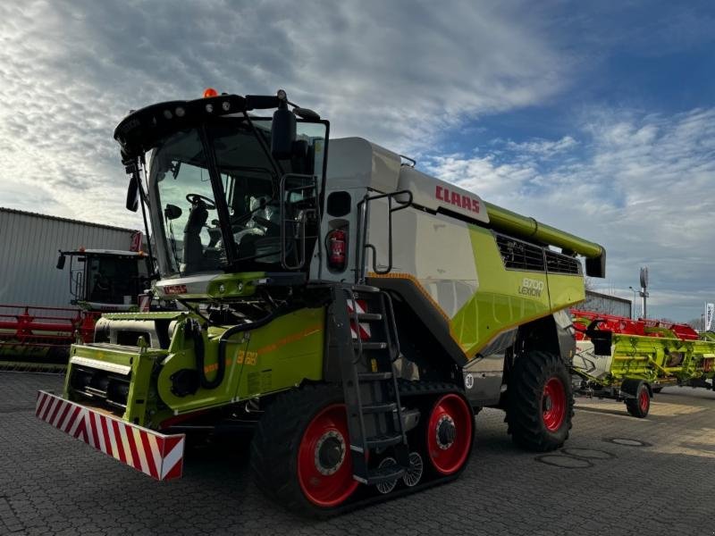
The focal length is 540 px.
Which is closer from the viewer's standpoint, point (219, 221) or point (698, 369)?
point (219, 221)

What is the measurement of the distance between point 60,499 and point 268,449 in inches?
70.6

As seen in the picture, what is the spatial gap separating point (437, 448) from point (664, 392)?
14.2 m

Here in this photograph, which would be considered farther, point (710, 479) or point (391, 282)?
point (710, 479)

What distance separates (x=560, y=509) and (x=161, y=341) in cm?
356

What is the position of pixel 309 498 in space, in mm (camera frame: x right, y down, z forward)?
(-332, 1605, 3764)

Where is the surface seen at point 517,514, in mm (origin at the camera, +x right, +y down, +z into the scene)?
(1263, 1939, 4266)

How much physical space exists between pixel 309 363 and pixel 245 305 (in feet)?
2.75

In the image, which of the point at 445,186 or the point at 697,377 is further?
the point at 697,377

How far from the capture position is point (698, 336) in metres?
14.3

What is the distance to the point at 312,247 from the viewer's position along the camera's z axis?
442cm

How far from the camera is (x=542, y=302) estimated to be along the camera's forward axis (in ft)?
22.5

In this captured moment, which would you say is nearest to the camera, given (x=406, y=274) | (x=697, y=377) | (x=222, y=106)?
(x=222, y=106)

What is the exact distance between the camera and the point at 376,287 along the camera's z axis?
4.64m

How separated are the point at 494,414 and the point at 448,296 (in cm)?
503

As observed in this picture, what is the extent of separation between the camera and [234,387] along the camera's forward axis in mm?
3889

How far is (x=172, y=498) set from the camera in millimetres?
4234

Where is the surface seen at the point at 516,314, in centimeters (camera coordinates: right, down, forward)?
(184, 53, 629)

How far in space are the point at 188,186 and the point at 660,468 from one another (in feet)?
19.0

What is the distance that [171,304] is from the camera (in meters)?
7.08

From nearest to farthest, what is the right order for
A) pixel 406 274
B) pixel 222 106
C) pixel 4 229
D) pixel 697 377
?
pixel 222 106 < pixel 406 274 < pixel 697 377 < pixel 4 229

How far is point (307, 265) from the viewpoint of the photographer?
440cm

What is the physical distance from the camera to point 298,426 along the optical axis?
12.2ft
